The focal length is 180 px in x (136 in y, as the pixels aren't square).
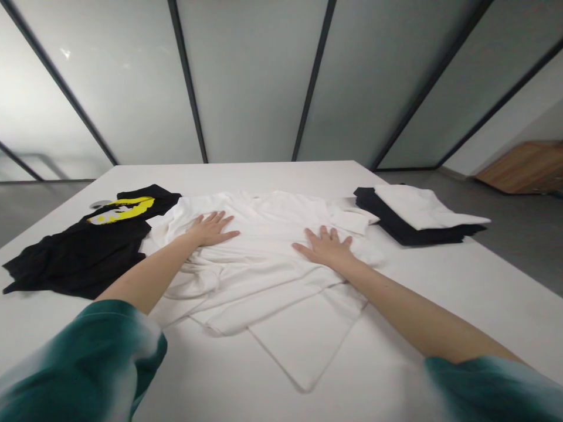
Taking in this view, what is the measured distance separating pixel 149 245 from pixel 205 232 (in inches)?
5.84

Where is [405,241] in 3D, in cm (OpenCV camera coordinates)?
(29.8, 10.3, 53.1)

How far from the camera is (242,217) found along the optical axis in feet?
1.769

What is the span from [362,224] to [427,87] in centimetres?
226.4

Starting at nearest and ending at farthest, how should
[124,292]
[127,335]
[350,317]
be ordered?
[127,335] → [124,292] → [350,317]

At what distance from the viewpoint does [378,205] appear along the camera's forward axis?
23.81 inches

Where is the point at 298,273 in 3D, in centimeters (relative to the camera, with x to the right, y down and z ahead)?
(3.1, 17.3, 39.0)

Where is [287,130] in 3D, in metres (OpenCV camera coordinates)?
(0.044, -1.080, 1.914)

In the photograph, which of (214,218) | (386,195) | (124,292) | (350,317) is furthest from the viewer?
(386,195)

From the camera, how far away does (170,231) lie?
0.422m

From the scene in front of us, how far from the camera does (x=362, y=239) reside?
1.685 ft

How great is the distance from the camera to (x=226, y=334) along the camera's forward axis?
0.906ft

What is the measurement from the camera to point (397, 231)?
1.775 ft

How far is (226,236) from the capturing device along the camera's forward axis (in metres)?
0.459

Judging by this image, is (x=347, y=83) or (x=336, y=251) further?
(x=347, y=83)

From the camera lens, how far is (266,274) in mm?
374

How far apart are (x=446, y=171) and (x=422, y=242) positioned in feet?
10.975

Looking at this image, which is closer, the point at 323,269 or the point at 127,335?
the point at 127,335

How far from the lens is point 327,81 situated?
1645 millimetres

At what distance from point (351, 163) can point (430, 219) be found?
0.536m

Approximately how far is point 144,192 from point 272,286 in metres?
0.618

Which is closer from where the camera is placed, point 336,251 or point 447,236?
point 336,251

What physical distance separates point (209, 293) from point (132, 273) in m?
0.144
